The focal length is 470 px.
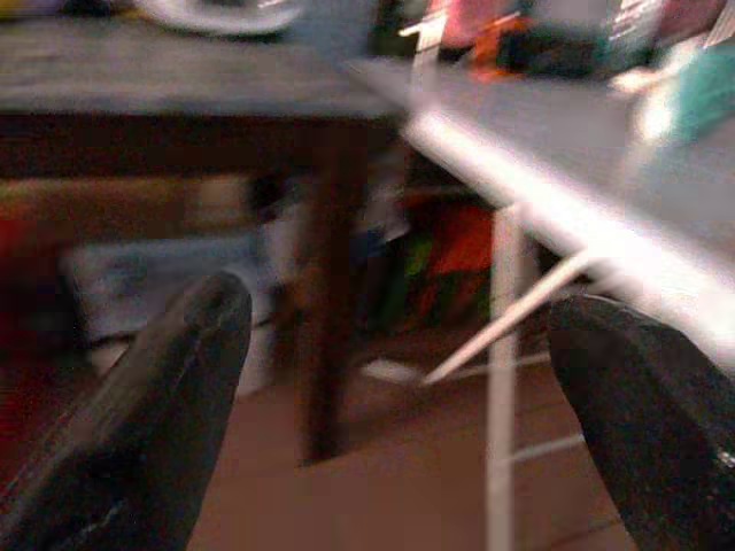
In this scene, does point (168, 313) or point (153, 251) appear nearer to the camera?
point (168, 313)

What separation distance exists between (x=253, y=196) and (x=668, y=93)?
0.741m

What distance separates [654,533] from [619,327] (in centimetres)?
3.1

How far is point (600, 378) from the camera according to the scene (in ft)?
0.271

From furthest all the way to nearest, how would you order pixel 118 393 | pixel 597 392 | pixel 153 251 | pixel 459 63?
pixel 153 251, pixel 459 63, pixel 597 392, pixel 118 393

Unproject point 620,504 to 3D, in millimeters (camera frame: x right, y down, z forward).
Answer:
(40, 38, 75)

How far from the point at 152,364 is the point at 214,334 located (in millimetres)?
13

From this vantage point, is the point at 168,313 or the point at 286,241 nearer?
the point at 168,313

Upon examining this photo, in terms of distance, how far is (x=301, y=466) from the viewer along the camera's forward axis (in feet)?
3.037

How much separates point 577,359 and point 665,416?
0.025 m

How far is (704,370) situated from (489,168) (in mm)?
354

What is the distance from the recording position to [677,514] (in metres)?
0.064

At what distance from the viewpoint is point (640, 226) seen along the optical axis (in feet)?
1.033

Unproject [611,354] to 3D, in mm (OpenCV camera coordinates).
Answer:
(41, 14, 80)

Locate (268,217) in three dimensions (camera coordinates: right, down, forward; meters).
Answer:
(-0.218, -0.119, 0.981)

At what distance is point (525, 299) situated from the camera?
611 millimetres

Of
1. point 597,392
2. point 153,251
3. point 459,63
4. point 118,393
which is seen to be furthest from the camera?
point 153,251

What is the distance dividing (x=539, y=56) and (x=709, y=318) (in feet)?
2.272

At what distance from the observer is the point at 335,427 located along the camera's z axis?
2.936 ft

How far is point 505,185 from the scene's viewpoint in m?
0.382

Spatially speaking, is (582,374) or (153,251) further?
(153,251)

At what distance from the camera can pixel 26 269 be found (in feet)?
3.065

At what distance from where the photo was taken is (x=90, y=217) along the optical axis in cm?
88.2
